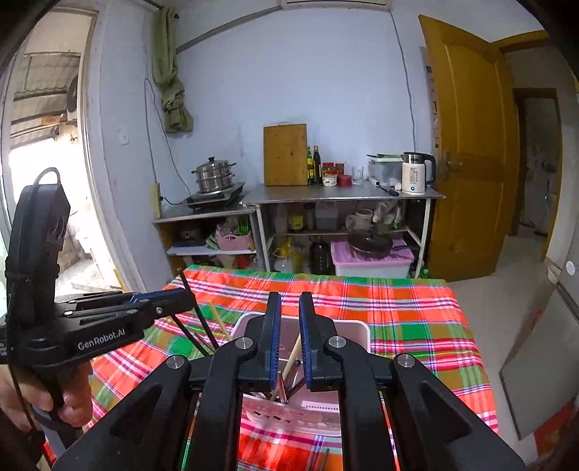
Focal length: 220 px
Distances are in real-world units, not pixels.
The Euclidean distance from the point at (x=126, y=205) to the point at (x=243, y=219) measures 750mm.
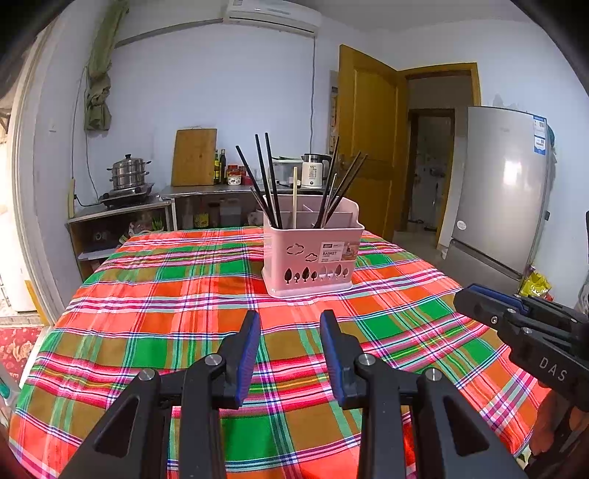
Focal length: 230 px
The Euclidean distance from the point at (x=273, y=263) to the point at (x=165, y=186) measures 1550mm.
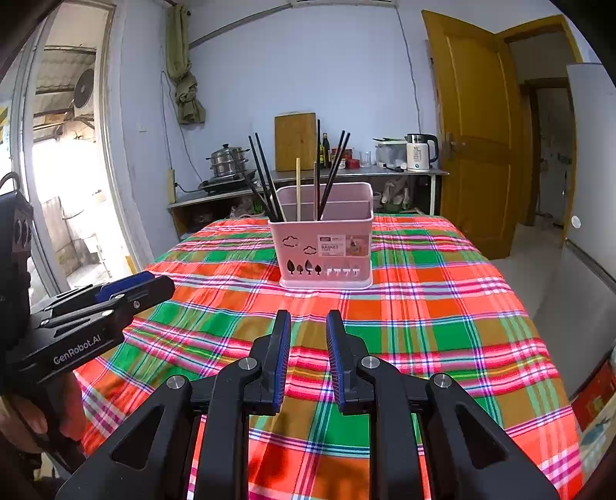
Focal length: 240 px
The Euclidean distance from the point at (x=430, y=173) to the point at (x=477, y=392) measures 1353mm.
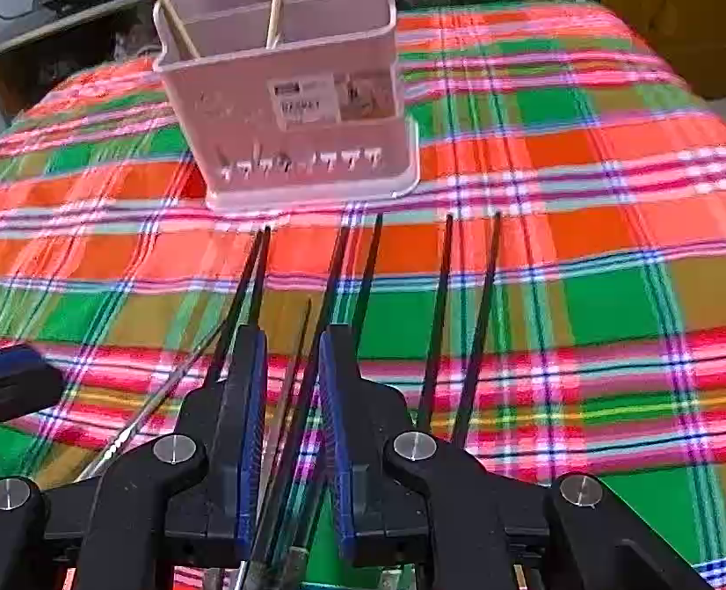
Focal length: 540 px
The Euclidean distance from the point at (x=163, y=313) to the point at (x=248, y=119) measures 125mm.
